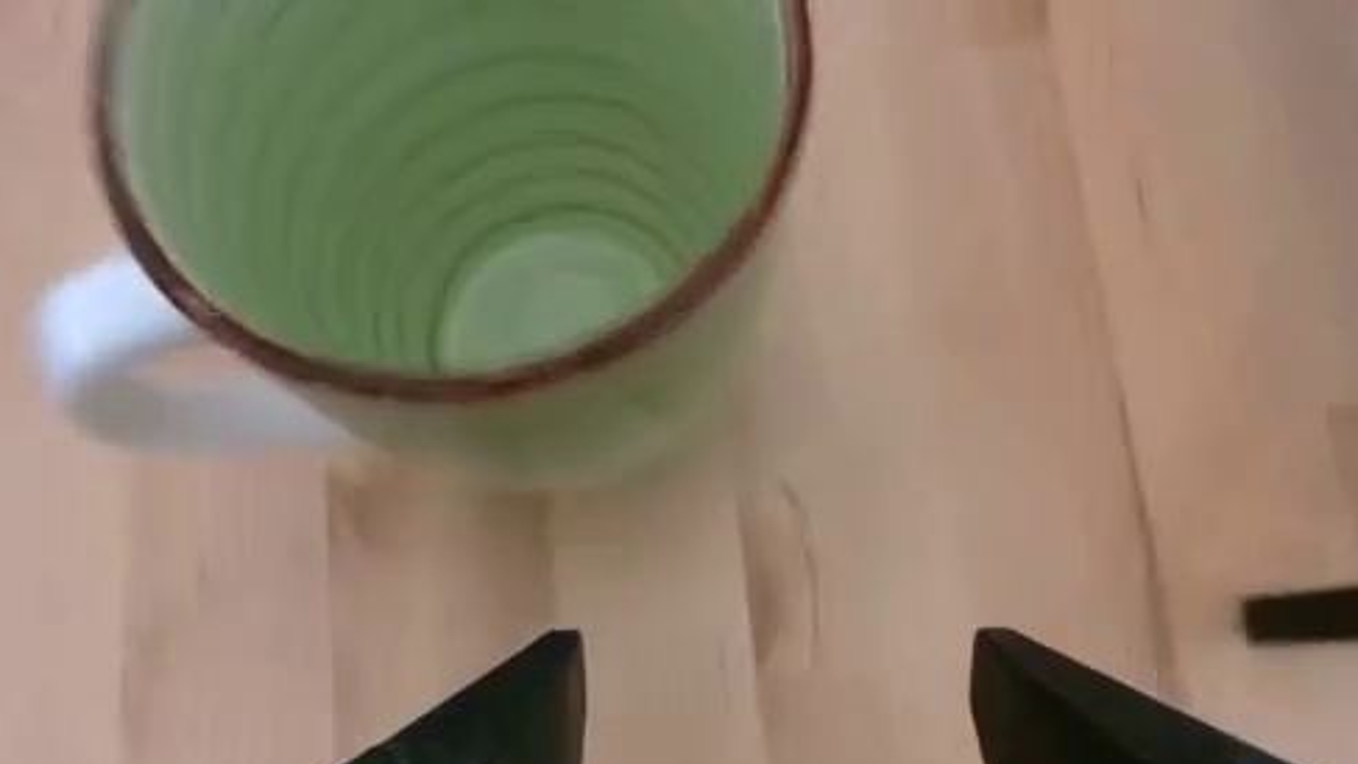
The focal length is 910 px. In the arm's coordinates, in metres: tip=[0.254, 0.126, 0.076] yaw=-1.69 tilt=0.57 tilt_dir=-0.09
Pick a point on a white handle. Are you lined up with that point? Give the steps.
White handle: at (199, 408)
Spot straight below the gripper: (758, 681)
Gap right in the image ≈ -0.127 m
Gap up in the image ≈ 0.059 m
Image right, in the arm's axes = (cos(yaw), sin(yaw)) = (cos(-1.69), sin(-1.69)) = (-0.119, -0.993)
Image up, in the arm's axes = (-sin(yaw), cos(yaw)) = (0.993, -0.119)
Move = gap right · image right + gap up · image up = -0.127 · (-0.119, -0.993) + 0.059 · (0.993, -0.119) = (0.074, 0.119) m
Target = tip + move = (0.254, 0.126) + (0.074, 0.119) = (0.328, 0.245) m
Length of the move = √(0.074² + 0.119²) = 0.140 m
Lined up (within 0.02 m)? 0.140 ≥ 0.02, so no
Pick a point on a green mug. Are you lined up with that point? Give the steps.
Green mug: at (447, 191)
Spot straight below the gripper: (758, 681)
Gap right in the image ≈ -0.064 m
Gap up in the image ≈ 0.097 m
Image right, in the arm's axes = (cos(yaw), sin(yaw)) = (cos(-1.69), sin(-1.69)) = (-0.119, -0.993)
Image up, in the arm's axes = (-sin(yaw), cos(yaw)) = (0.993, -0.119)
Move = gap right · image right + gap up · image up = -0.064 · (-0.119, -0.993) + 0.097 · (0.993, -0.119) = (0.104, 0.052) m
Target = tip + move = (0.254, 0.126) + (0.104, 0.052) = (0.358, 0.178) m
Length of the move = √(0.104² + 0.052²) = 0.116 m
Lined up (within 0.02 m)? 0.116 ≥ 0.02, so no
